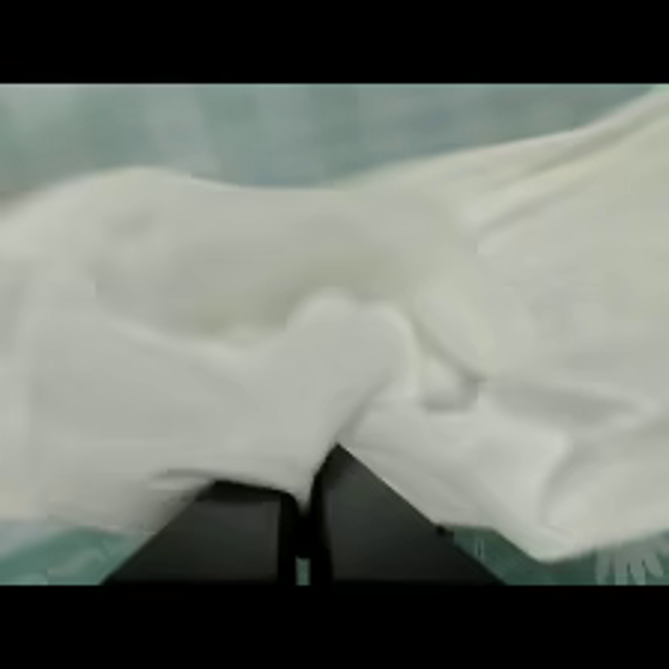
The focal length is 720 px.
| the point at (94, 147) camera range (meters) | 0.41 |
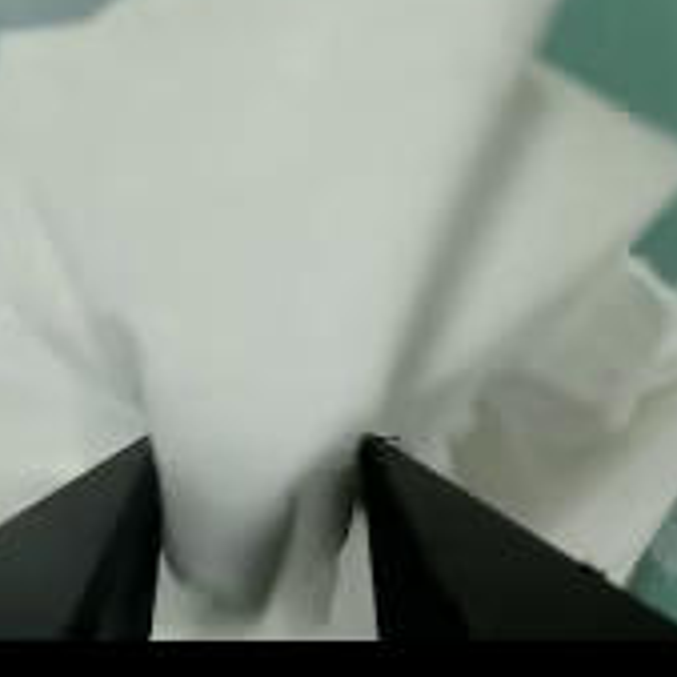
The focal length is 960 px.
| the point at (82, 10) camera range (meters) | 0.29 |
